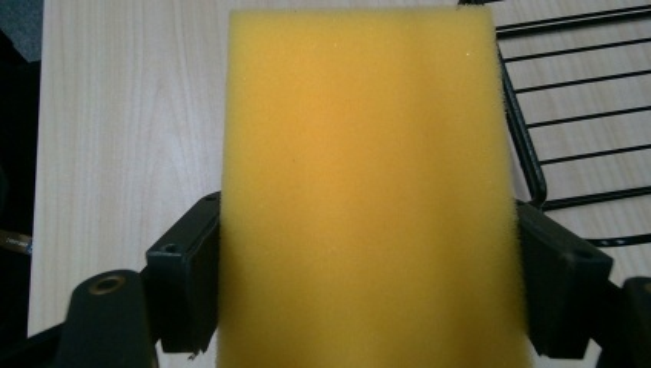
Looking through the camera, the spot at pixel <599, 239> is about 6.8 inches away.
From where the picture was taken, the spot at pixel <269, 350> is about 2.7 inches away.
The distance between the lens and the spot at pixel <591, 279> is 2.4 inches.
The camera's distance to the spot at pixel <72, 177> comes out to 7.1 inches.
